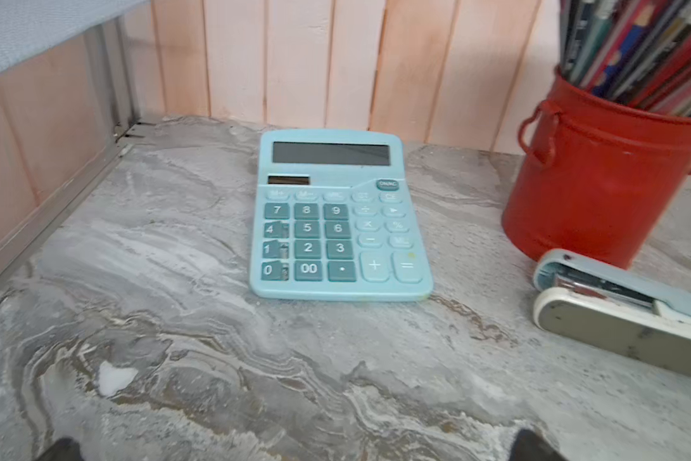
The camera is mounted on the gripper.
Q: Quick check: fingertips to the stapler near (x=642, y=316), along the approach axis, how far?
A: Close to 4.7 inches.
Q: Should the hand be moved left or right to match up with the stapler near (x=642, y=316)?
A: Should be right.
